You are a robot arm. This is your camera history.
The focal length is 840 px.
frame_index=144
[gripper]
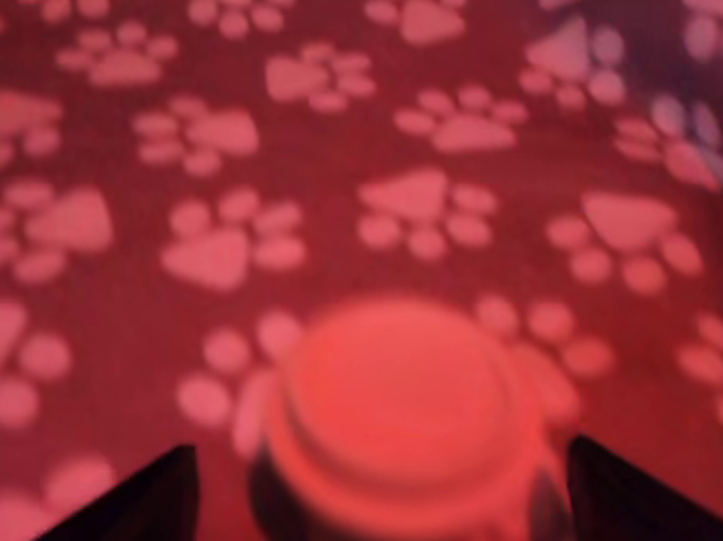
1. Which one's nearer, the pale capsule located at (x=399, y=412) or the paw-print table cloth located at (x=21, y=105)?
pale capsule
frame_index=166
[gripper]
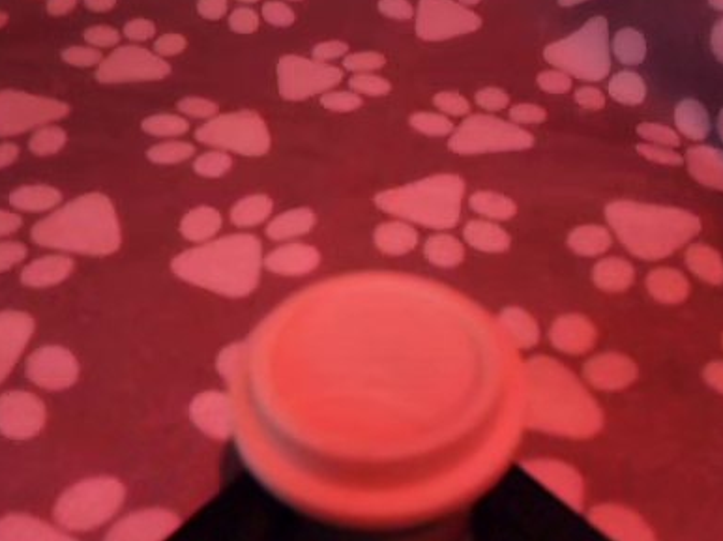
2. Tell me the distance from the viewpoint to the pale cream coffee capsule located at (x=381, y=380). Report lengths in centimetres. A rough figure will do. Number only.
10
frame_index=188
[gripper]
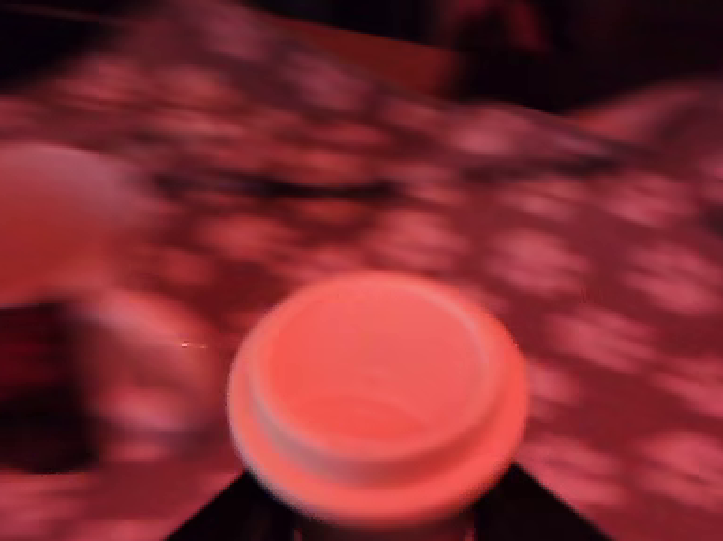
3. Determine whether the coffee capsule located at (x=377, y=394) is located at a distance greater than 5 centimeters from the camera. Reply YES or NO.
YES
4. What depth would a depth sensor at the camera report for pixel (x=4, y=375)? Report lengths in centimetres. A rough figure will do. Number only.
24
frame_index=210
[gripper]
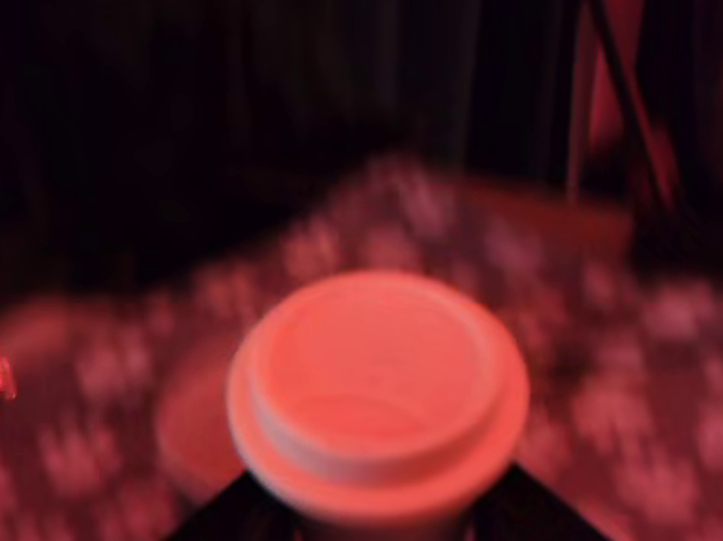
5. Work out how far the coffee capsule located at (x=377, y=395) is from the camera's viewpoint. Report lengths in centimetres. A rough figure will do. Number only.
10
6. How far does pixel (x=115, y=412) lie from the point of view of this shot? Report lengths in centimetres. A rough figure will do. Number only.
38
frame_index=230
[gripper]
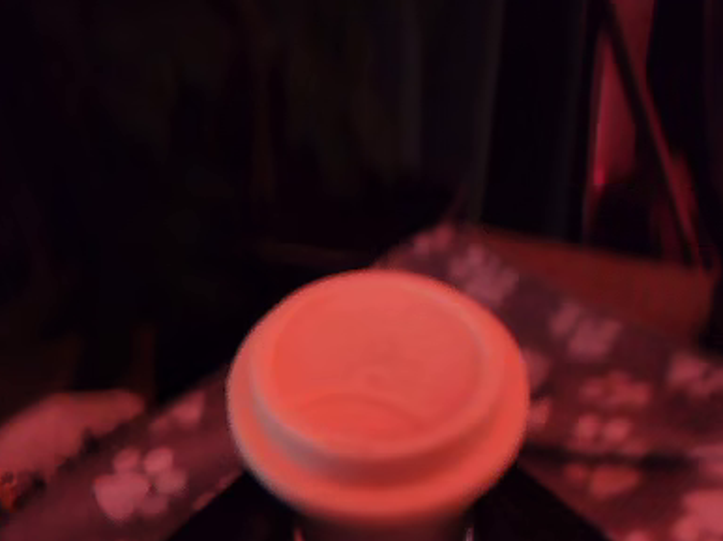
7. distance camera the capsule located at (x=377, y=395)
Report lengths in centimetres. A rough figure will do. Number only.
10
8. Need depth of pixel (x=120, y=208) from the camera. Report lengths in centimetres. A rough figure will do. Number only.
42
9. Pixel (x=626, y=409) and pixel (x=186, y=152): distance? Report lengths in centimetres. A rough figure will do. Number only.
24
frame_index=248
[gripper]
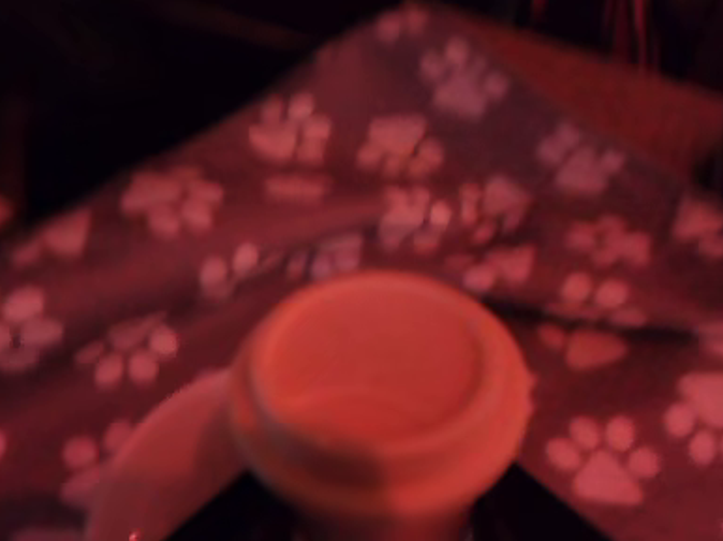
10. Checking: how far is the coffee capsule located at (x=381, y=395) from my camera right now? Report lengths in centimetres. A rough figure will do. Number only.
10
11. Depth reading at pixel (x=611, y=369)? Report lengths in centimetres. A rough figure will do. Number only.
29
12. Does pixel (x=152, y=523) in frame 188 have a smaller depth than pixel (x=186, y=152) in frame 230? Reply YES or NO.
YES
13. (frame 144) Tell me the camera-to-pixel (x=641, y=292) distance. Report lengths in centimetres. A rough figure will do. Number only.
18
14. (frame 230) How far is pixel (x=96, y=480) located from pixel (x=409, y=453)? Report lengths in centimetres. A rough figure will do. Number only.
26
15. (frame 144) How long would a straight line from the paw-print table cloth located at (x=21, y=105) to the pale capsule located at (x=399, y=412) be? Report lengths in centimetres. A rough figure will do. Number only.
16
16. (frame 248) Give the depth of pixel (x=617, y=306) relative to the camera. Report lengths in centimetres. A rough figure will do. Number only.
29
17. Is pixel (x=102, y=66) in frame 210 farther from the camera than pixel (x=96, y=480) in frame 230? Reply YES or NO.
YES
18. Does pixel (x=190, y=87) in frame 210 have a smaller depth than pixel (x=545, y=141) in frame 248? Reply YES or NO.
NO
